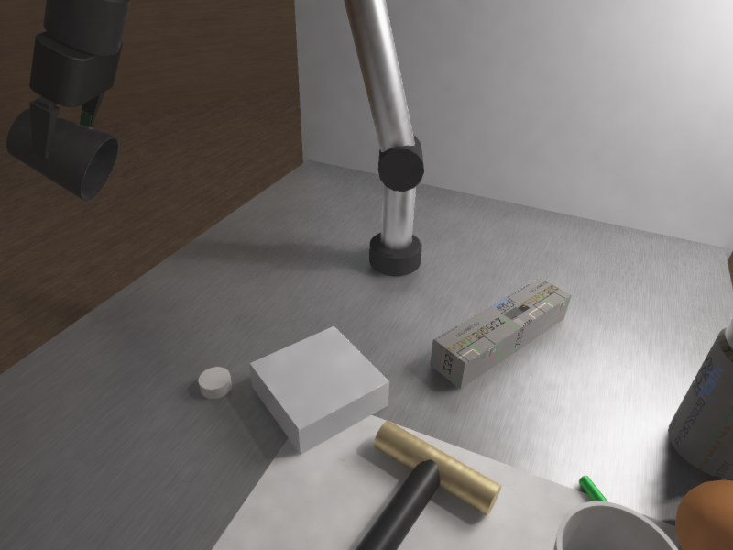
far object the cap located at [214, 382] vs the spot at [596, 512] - the cap located at [214, 382]
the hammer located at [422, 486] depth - 41.8 centimetres
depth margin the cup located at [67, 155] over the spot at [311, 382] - 12.4 centimetres
